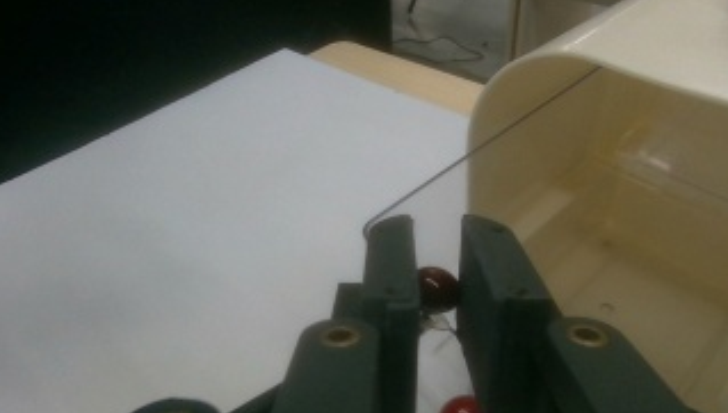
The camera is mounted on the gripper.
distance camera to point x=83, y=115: 0.875m
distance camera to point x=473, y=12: 2.390m
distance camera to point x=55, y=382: 0.322m
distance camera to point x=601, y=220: 0.330m
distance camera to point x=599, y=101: 0.246m
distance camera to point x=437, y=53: 2.109m
